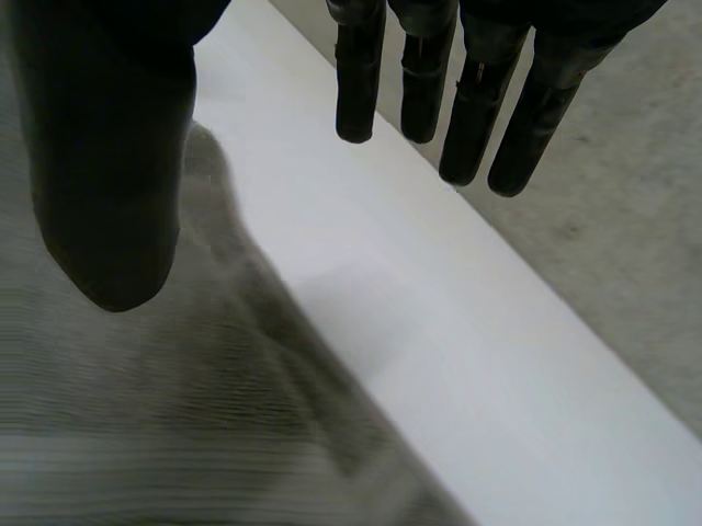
Is point [391, 263] in front of the towel at [120, 429], as seen from the camera?
=> No
Give an estimate of the distance between the towel at [120, 429] and point [278, 53]. Give it in meters. Leave out the unit.
=> 0.621
How far is point [330, 45] from where the picture was taken, in meters? Leave out the unit.
=> 0.752
Which is nearer in depth, point [160, 477] or point [278, 53]?
=> point [160, 477]
How far into the scene is point [305, 277], counting from the camera, in meters? Leave out the unit.
=> 0.355
What is the depth value of point [203, 475], in meters? Leave out the unit.
=> 0.211
